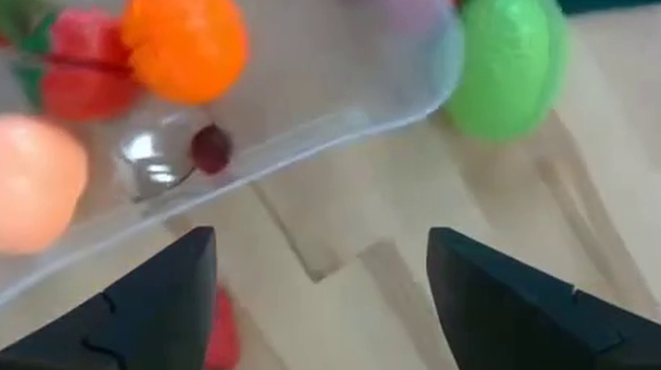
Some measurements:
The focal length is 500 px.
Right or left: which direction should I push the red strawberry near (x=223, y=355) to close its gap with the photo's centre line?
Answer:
Right.
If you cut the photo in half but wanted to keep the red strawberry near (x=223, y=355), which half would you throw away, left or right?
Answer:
Right.
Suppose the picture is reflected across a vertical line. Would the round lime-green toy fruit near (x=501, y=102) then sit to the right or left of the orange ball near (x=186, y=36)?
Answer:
Left.
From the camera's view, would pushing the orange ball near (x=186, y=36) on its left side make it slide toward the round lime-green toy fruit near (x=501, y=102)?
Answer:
Yes.
